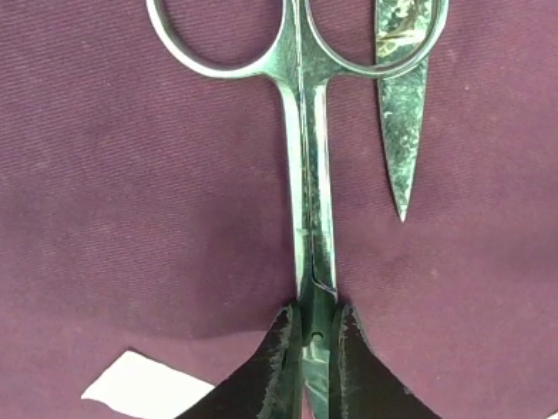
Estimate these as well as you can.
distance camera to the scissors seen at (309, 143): 119 millimetres
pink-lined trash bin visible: no
